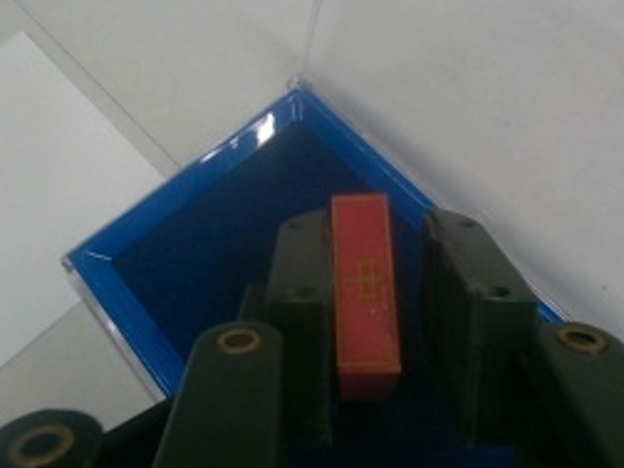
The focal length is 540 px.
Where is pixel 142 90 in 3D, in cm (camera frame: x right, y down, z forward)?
(-5.9, -5.0, 18.7)

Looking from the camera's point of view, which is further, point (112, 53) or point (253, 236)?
point (112, 53)

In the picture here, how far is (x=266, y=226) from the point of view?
144mm

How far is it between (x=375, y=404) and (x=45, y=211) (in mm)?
118

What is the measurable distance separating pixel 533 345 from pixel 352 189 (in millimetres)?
84

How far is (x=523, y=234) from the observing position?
0.15 metres

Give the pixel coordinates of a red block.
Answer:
(365, 293)

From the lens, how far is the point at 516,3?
0.619 feet

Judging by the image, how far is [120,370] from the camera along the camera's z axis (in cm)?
14.8

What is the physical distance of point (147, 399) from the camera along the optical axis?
144 mm

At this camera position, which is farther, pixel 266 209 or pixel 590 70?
pixel 590 70

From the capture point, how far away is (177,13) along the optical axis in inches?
7.91

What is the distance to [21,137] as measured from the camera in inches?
7.21

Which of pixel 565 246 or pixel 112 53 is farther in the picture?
pixel 112 53

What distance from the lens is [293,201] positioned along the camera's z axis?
0.15m

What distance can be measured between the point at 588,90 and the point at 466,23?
4.8cm

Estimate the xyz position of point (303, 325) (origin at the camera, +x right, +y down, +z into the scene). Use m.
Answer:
(-0.001, 0.013, 0.075)

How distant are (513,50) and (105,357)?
161mm
